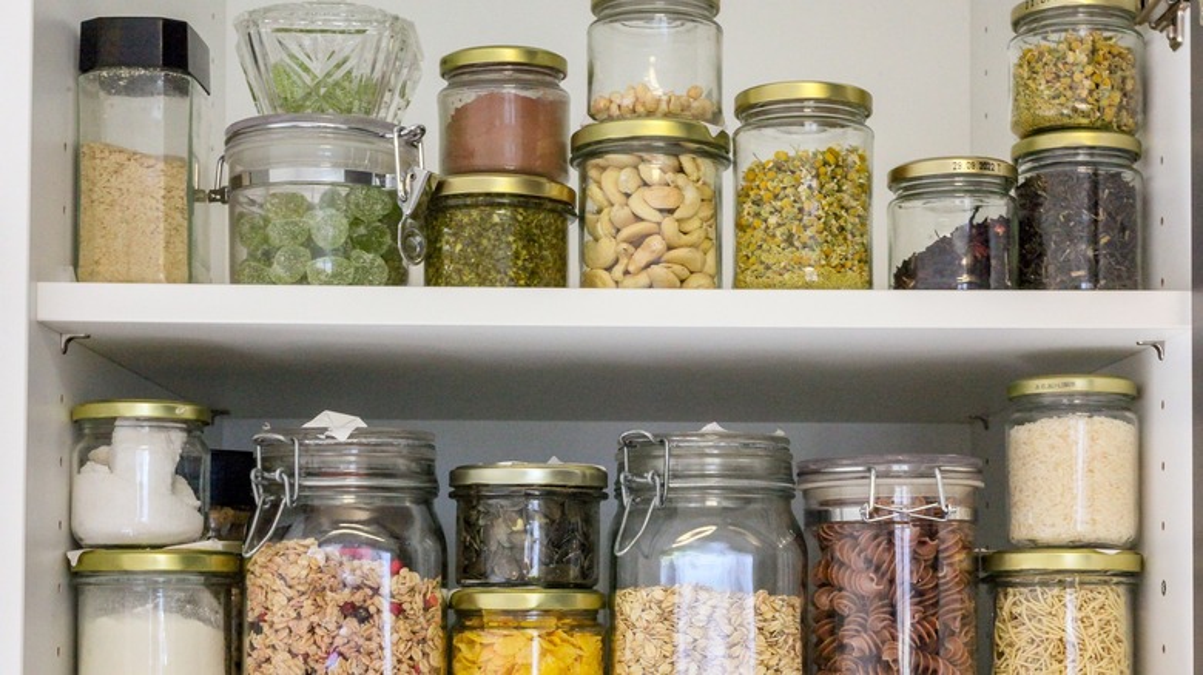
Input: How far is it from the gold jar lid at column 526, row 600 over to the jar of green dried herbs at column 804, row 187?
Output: approx. 0.9ft
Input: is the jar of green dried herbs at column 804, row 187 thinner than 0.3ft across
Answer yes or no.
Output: yes
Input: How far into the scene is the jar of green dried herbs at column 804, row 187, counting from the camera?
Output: approx. 4.1ft
